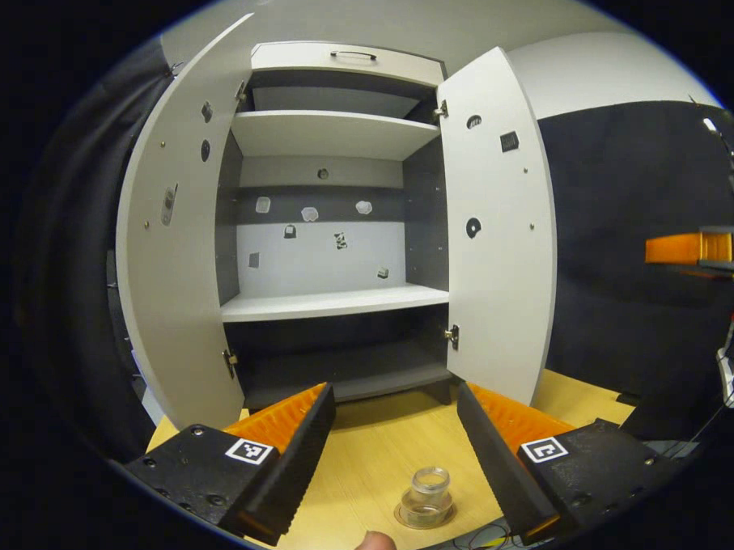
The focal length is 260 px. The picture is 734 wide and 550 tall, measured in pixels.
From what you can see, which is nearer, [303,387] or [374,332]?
[303,387]

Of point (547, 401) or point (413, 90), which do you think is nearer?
point (547, 401)

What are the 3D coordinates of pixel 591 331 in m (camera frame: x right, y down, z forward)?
(0.938, 0.276, 0.760)

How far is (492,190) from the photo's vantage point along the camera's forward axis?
366 millimetres

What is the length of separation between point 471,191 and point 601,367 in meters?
1.14

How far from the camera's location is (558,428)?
6.9cm

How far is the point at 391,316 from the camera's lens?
2.419 ft

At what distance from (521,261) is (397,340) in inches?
19.45

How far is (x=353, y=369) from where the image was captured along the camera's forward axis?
560mm

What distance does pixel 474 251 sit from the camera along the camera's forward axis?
0.43m

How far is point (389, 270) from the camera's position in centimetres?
75.8

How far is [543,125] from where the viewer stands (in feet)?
2.46

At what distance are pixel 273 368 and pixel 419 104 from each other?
0.87m

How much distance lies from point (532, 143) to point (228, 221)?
620 mm

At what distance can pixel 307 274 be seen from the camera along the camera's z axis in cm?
69.8

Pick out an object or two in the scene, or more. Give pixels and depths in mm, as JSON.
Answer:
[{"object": "pale wooden table", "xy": [381, 457], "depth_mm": 373}]

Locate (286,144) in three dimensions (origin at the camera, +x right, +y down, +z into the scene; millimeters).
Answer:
(-215, -377, 566)

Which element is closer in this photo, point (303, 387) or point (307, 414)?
point (307, 414)
